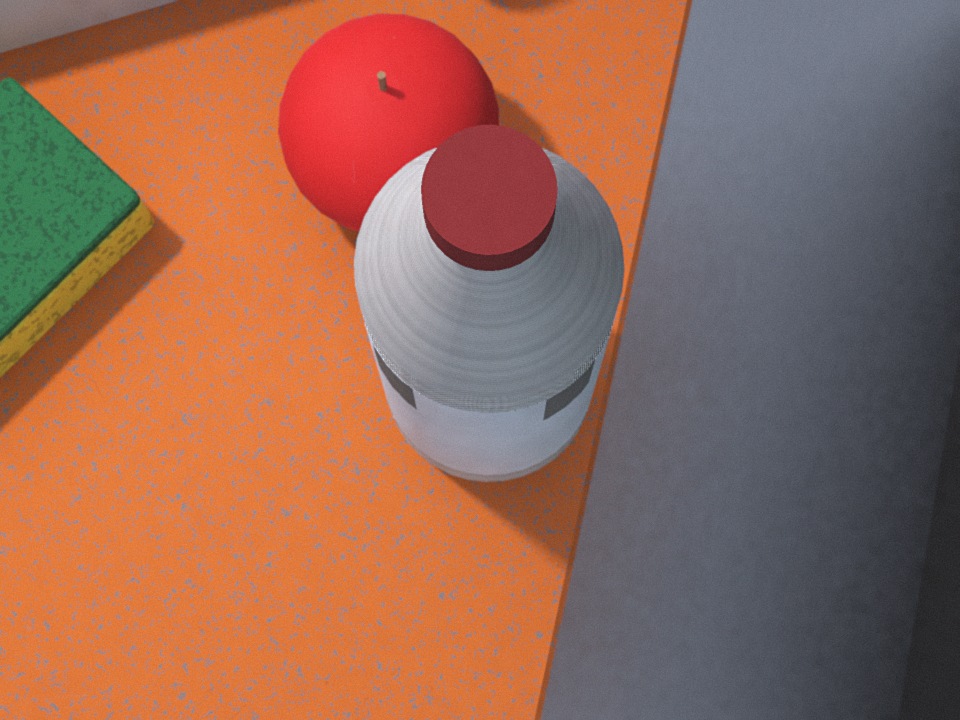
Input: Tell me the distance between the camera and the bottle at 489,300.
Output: 0.399 metres
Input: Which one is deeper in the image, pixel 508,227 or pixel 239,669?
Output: pixel 239,669
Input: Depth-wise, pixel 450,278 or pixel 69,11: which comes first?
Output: pixel 450,278
